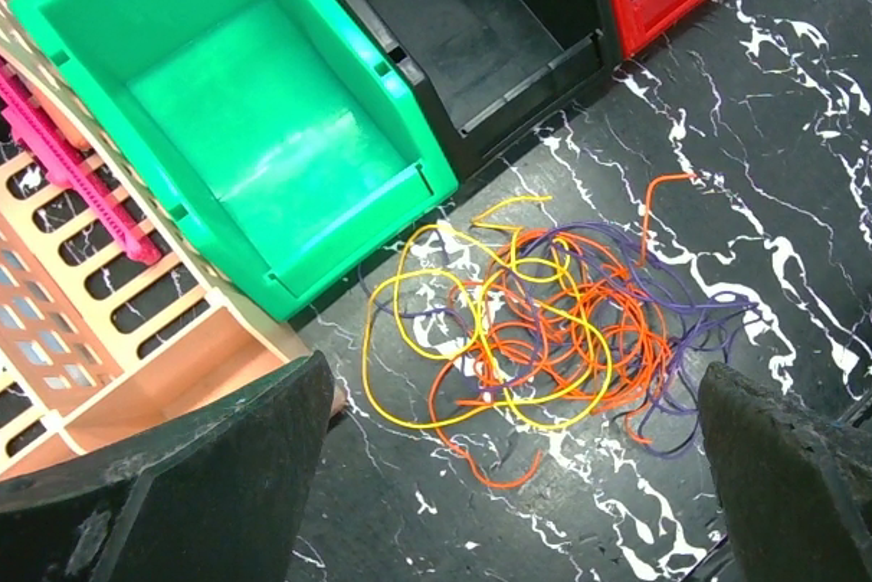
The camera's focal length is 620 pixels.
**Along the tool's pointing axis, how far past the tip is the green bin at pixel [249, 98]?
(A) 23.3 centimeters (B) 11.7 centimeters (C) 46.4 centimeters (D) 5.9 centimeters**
A

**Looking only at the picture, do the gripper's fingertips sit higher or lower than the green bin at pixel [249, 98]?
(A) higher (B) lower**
B

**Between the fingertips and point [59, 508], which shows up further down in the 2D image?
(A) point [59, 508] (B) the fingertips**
A

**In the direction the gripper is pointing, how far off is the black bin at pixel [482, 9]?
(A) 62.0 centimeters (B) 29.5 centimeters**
B

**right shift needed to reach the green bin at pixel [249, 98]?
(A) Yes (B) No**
B

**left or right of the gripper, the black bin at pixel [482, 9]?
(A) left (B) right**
A

